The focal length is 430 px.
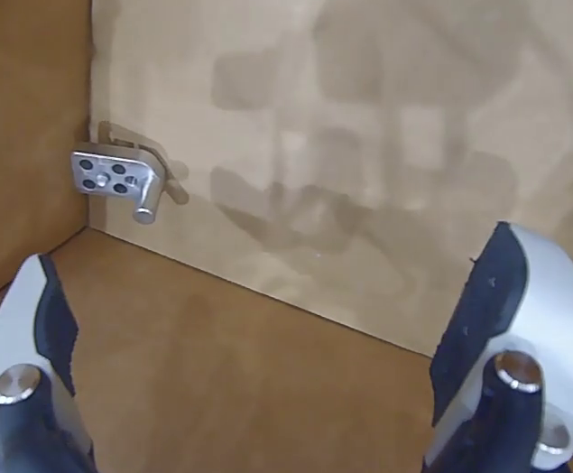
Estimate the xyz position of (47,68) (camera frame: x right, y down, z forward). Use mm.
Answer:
(-101, -70, 175)

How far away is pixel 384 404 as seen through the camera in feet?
0.64

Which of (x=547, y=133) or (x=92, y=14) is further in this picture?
(x=92, y=14)

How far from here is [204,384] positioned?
0.596ft

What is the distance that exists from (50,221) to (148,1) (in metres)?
0.11

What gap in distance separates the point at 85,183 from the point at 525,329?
0.20 meters

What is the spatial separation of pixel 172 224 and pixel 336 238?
3.44 inches

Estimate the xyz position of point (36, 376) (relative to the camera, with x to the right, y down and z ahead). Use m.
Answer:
(-0.046, 0.026, 0.076)

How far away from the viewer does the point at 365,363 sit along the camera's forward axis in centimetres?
21.2

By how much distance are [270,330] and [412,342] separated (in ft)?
0.24

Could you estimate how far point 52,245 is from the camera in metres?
0.22

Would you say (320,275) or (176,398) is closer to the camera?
(176,398)

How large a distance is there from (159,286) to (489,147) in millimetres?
167

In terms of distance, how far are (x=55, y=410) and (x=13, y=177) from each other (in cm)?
14.0

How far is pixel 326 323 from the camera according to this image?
0.23m

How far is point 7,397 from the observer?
71mm

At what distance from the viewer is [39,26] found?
0.533 feet

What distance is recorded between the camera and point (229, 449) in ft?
0.53

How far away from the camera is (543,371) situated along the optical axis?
0.254ft

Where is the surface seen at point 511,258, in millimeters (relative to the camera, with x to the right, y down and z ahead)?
(46, 5, 90)

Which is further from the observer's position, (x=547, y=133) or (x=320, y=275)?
(x=320, y=275)
